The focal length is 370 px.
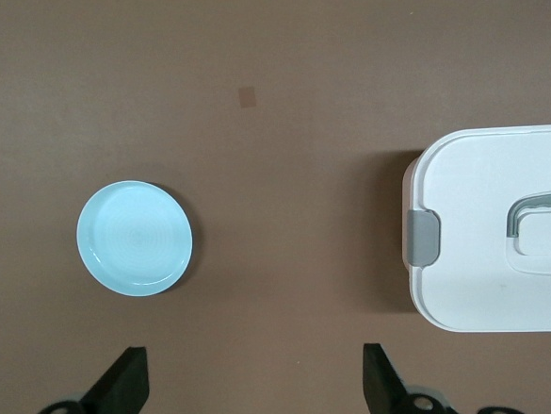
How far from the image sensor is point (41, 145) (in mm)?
584

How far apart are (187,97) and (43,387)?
56.2cm

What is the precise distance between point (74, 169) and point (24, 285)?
8.75 inches

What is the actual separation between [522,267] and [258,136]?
38.4cm

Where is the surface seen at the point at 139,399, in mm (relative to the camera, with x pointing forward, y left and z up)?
(142, 54, -76)

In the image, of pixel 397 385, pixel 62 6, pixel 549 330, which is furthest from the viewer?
pixel 62 6

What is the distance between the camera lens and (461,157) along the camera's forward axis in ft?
1.285

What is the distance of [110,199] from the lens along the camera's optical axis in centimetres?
58.4

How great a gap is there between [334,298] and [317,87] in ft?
1.076

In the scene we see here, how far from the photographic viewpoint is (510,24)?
0.514m

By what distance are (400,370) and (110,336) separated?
0.490m

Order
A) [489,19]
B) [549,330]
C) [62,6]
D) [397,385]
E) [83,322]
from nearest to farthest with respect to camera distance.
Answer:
1. [397,385]
2. [549,330]
3. [489,19]
4. [62,6]
5. [83,322]

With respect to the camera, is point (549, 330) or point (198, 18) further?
point (198, 18)

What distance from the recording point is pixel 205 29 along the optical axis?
545 mm

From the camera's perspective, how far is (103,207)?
0.587m

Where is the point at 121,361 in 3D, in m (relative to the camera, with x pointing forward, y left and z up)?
(0.134, 0.057, -0.057)

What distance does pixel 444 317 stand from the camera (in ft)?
1.369

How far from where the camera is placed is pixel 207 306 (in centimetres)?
59.8

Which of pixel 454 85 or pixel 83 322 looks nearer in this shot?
pixel 454 85

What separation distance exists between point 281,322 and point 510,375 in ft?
1.253

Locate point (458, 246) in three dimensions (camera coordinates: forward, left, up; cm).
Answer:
(40.5, -20.6, -4.5)

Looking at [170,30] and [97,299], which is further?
[97,299]

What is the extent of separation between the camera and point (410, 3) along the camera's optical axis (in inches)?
20.50
